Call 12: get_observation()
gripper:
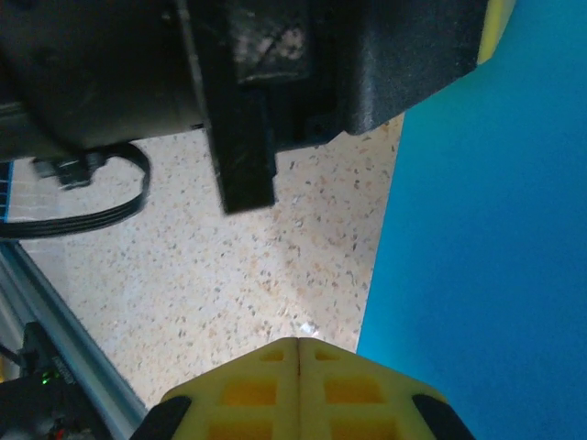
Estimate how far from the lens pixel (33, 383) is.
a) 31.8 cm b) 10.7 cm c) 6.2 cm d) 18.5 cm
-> a
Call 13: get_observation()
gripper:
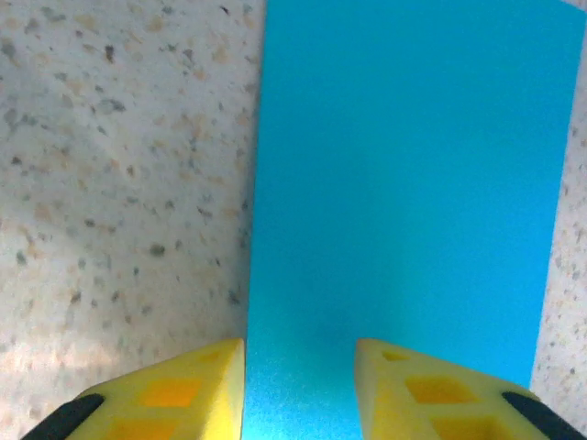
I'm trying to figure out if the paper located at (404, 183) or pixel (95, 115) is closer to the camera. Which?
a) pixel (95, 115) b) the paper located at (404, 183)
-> a
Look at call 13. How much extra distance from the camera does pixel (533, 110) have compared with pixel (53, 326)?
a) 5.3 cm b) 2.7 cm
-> b
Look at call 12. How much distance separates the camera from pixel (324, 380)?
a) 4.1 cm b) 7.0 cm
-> b
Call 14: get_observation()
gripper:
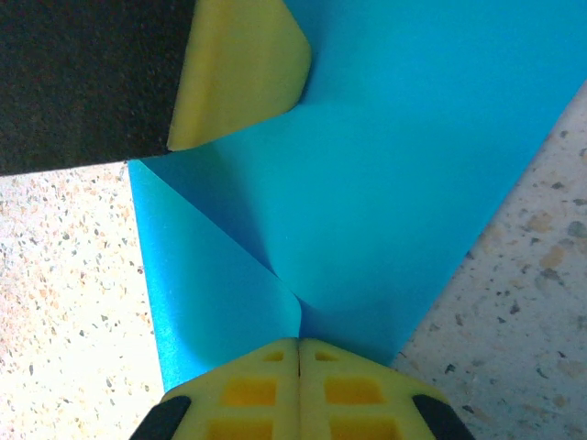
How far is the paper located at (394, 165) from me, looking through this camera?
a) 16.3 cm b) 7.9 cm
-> b
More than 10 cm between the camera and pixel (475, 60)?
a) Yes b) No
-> b
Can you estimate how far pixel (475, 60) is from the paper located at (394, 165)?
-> 2.6 cm
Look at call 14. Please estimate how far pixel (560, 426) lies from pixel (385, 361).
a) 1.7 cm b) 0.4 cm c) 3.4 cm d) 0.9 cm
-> c
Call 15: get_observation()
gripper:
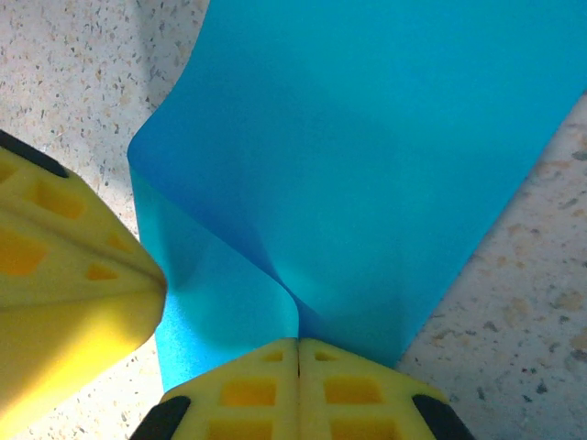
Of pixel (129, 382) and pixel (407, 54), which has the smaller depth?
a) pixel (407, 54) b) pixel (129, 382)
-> a
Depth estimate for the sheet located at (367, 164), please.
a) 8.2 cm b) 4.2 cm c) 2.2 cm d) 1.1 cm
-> a
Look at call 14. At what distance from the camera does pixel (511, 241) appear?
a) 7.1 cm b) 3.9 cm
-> a
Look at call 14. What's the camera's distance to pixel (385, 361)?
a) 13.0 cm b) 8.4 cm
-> b
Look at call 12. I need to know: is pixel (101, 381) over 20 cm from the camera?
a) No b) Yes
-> b
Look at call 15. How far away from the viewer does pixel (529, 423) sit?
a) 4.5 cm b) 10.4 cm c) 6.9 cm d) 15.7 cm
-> c
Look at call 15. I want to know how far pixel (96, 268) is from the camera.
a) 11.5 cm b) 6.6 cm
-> b
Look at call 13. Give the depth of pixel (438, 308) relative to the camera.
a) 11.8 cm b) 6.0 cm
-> a
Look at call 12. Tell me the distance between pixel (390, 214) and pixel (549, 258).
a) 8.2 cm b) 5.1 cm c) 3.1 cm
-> b
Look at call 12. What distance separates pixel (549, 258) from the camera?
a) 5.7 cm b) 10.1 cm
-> b
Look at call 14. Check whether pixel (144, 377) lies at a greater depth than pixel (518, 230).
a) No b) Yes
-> b
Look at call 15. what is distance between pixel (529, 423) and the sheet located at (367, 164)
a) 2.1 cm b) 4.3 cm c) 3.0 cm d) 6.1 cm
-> d
